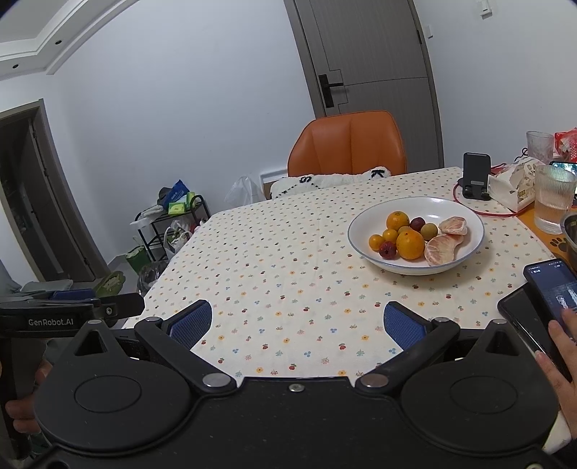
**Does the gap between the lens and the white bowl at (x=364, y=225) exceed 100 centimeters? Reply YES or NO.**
NO

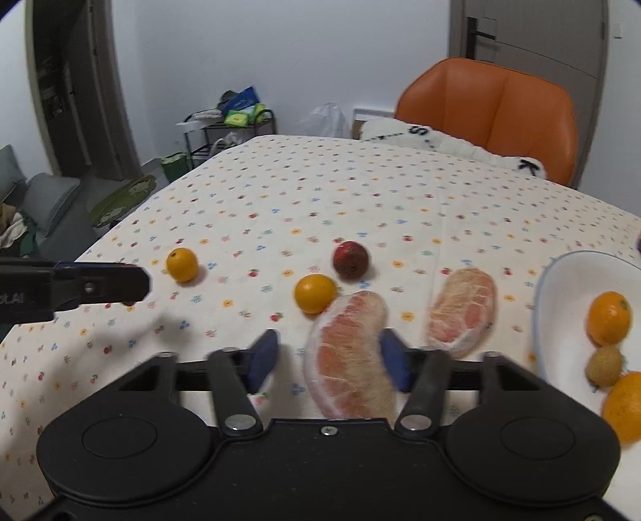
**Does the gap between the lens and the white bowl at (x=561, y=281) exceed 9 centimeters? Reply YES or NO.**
YES

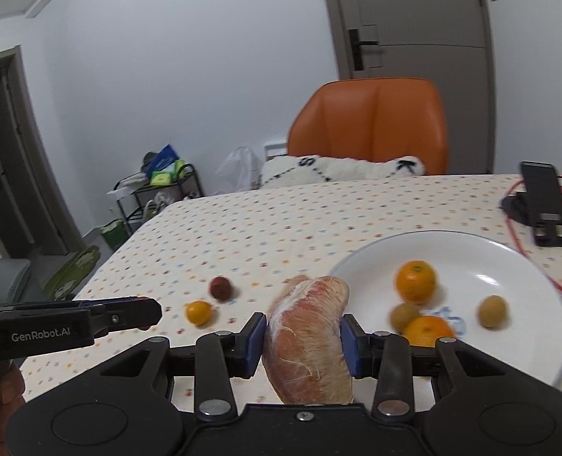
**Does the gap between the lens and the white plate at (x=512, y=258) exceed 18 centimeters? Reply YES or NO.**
YES

